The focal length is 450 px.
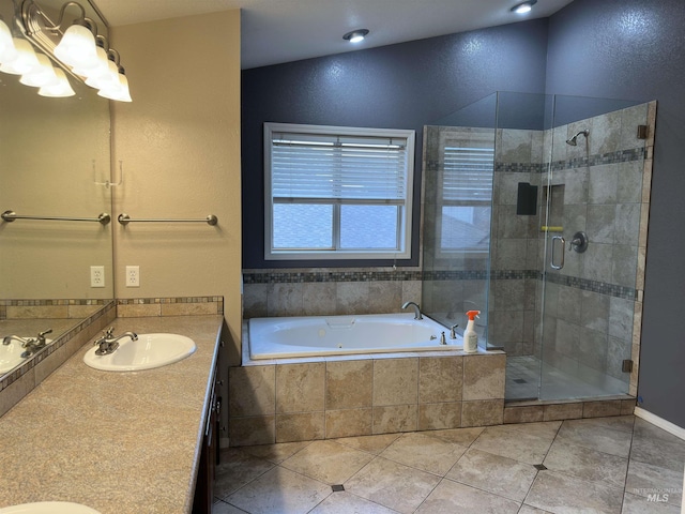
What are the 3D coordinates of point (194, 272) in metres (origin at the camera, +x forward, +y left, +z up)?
(2.52, 0.84, -0.09)

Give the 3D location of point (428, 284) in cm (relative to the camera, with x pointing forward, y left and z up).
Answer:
(388, -75, -24)

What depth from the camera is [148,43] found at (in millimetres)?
2371

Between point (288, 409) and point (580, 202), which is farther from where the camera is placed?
point (580, 202)

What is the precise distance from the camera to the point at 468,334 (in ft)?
9.64

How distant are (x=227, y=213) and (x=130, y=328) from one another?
784 mm

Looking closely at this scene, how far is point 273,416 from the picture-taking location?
8.71 ft

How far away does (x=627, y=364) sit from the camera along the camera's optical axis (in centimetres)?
318

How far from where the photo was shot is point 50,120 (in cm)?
169

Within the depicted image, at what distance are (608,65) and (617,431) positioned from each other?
8.71 ft

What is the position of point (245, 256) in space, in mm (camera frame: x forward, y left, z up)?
(3611, 783, 4)

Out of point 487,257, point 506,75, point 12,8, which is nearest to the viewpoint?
point 12,8

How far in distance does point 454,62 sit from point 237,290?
2.71 meters

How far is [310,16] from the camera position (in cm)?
272

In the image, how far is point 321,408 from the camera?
2703 mm

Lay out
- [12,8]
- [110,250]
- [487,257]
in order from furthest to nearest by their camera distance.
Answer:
1. [487,257]
2. [110,250]
3. [12,8]

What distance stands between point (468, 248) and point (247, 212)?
177 cm

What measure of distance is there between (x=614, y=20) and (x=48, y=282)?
4.02 meters

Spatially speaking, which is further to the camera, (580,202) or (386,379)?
(580,202)

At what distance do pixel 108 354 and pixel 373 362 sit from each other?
59.0 inches

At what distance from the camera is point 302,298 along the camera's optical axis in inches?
146

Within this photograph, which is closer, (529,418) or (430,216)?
(529,418)

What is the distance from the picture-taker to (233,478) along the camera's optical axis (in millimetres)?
2314
